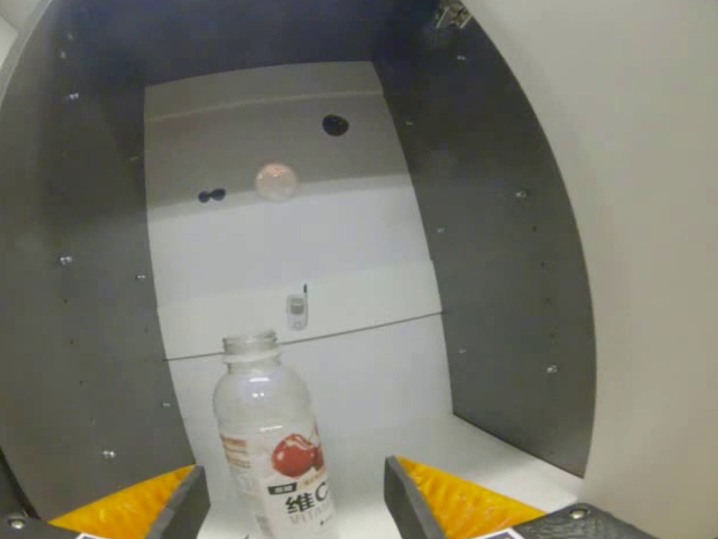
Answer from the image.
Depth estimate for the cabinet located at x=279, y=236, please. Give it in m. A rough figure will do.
0.47 m
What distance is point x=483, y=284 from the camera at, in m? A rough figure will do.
0.37 m
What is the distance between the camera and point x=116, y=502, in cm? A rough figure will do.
8 cm
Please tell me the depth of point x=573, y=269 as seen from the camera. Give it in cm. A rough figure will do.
23 cm
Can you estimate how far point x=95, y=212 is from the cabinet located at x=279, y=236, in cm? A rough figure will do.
24 cm
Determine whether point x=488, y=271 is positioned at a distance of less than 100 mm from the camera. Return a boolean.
False
